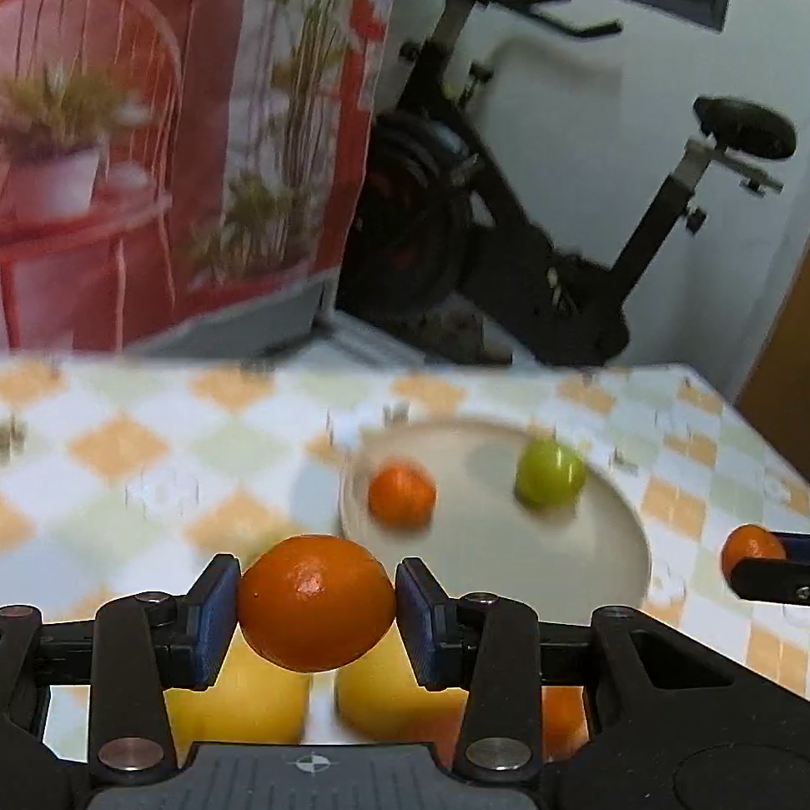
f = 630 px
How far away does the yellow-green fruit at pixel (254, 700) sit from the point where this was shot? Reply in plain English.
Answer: Seen from the camera, the yellow-green fruit at pixel (254, 700) lies at a depth of 0.223 meters.
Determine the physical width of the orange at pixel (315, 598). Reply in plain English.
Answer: The orange at pixel (315, 598) has a width of 0.036 meters.
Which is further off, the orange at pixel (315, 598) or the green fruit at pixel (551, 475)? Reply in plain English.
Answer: Given the orange at pixel (315, 598) and the green fruit at pixel (551, 475), the farther one from the lens is the green fruit.
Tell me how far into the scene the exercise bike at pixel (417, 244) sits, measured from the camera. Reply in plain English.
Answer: The distance from the camera to the exercise bike at pixel (417, 244) comes out to 1.372 meters.
